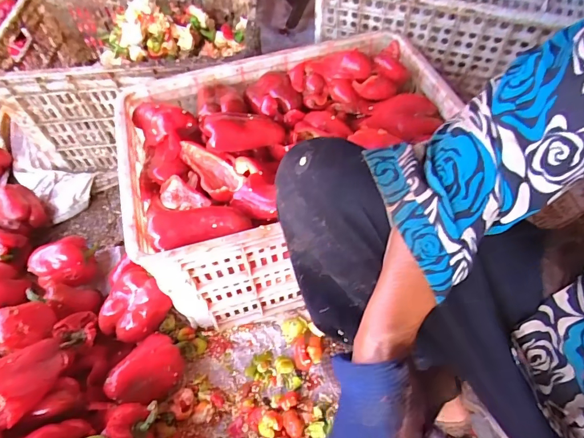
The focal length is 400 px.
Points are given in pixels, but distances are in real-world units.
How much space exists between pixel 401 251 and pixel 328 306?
0.134 m

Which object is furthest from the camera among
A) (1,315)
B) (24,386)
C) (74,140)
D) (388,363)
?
(74,140)

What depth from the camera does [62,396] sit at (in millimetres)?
552

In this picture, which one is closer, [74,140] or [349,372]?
[349,372]

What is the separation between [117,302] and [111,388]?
13.0 centimetres

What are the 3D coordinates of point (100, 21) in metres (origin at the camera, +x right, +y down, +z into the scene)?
(-0.484, -0.497, 1.009)

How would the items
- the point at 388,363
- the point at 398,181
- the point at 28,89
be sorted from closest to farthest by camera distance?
1. the point at 388,363
2. the point at 398,181
3. the point at 28,89

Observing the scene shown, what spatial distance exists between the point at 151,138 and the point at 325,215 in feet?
1.299

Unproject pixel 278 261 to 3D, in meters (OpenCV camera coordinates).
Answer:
(-0.021, 0.063, 0.591)

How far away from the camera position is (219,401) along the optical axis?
0.635 meters

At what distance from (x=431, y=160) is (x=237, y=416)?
1.690 ft

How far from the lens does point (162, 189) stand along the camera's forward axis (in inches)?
22.98

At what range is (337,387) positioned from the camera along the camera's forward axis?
0.656 meters

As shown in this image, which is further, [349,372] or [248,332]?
[248,332]

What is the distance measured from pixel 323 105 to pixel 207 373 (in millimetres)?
500

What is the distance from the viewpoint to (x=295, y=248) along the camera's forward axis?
399mm

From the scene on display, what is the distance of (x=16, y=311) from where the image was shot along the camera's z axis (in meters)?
0.612

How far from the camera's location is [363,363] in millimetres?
278

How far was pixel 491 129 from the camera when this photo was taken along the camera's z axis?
300mm

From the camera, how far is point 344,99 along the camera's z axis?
67.1 centimetres

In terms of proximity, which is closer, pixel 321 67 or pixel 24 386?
pixel 24 386

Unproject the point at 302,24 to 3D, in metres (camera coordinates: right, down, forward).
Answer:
(0.034, -0.629, 1.294)

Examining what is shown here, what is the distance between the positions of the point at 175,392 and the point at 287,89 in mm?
537
